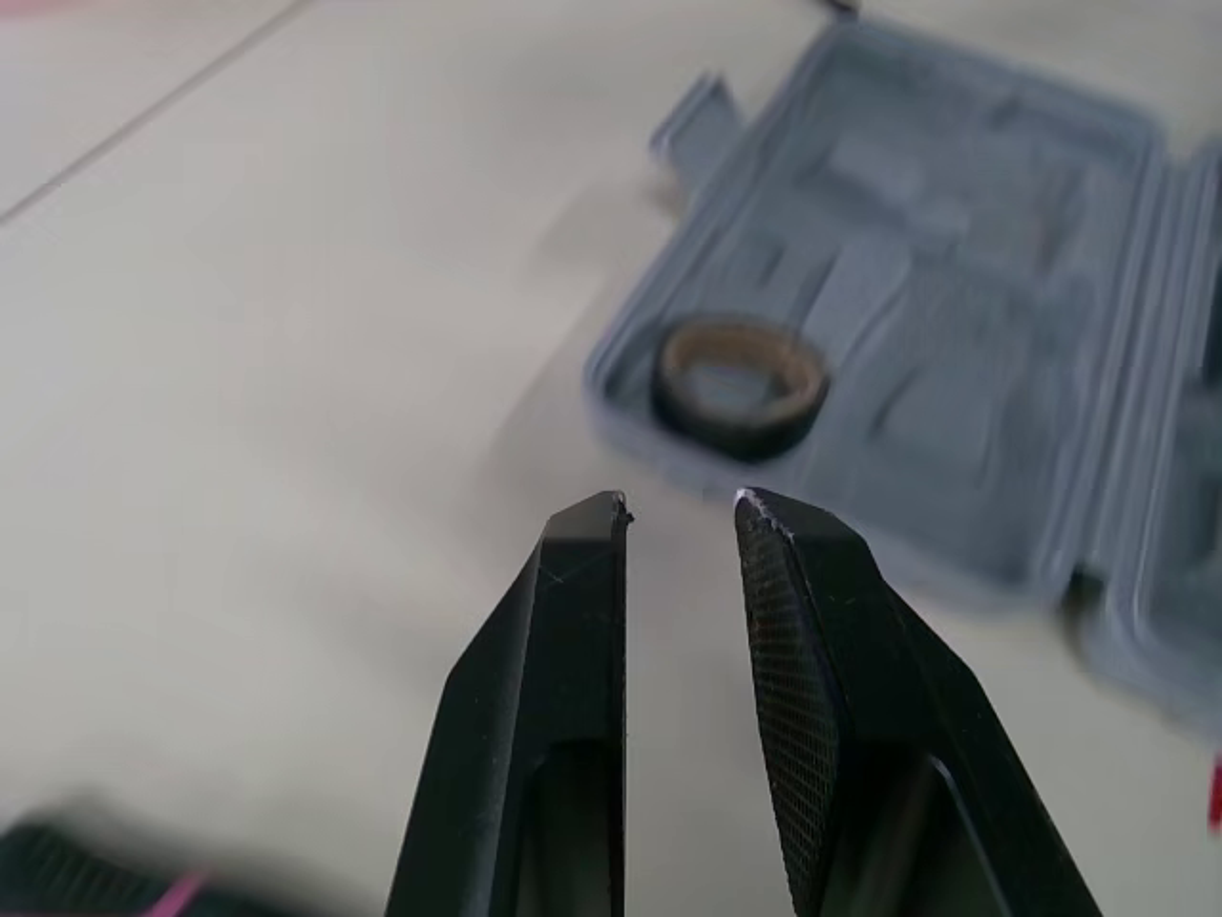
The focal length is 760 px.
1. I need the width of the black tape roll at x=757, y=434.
I'd estimate 4.2 centimeters.
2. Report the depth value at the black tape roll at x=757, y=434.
Estimated at 18.1 centimeters.
